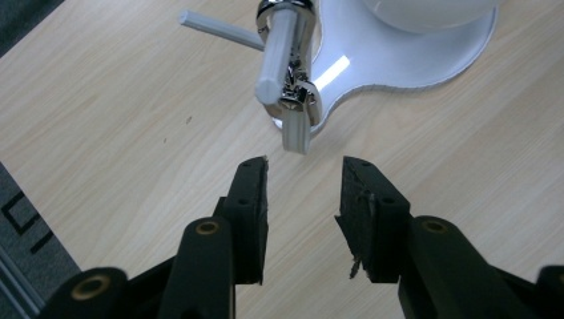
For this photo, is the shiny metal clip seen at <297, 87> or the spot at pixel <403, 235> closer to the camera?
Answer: The spot at pixel <403, 235> is in front.
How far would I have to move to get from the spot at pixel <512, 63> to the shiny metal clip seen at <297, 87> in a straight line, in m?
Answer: It's about 0.256 metres.
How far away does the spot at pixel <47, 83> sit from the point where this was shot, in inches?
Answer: That's 12.8 inches.
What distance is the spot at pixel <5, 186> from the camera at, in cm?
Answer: 113.8 centimetres.
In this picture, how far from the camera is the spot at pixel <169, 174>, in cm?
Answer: It's roughly 30.3 centimetres from the lens.
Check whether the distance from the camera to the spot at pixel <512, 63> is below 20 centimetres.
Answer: no
